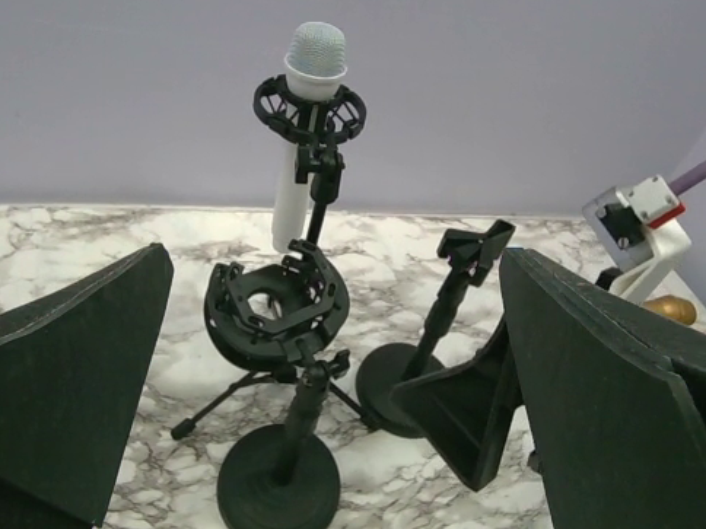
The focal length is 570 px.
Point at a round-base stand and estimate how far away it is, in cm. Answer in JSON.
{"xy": [257, 504], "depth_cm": 48.1}
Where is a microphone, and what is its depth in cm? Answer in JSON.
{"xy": [315, 61], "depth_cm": 43.7}
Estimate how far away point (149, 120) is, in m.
0.68
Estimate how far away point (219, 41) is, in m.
0.64
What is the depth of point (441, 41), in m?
0.71
